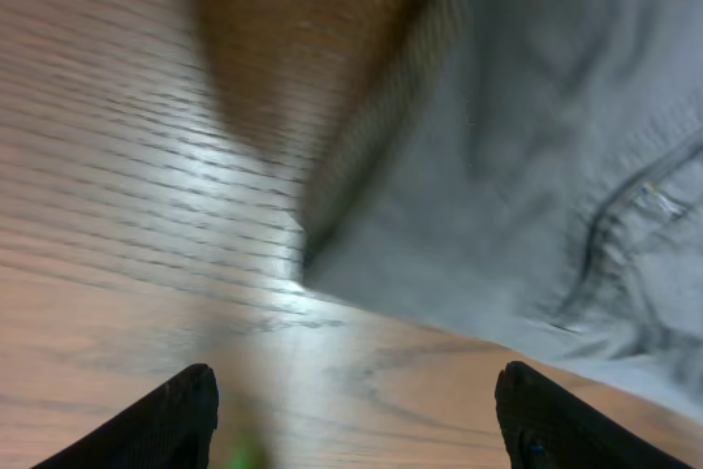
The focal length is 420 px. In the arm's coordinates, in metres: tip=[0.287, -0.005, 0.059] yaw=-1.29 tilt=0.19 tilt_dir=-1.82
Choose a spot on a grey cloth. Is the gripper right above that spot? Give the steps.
Grey cloth: at (556, 227)
Going straight down, the gripper lands at: (324, 224)
Error right in the image ≈ 0.095 m
Error up in the image ≈ -0.008 m
Image right, in the arm's axes = (cos(yaw), sin(yaw)) = (cos(-1.29), sin(-1.29)) = (0.277, -0.961)
Image up, in the arm's axes = (-sin(yaw), cos(yaw)) = (0.961, 0.277)
Move = error right × image right + error up × image up = 0.095 × (0.277, -0.961) + (-0.008) × (0.961, 0.277) = (0.019, -0.094) m
Goal = tip + move = (0.287, -0.005) + (0.019, -0.094) = (0.306, -0.099) m
Distance to move = √(0.019² + (-0.094)²) = 0.096 m
Lined up (within 0.02 m)? 0.096 ≥ 0.02, so no
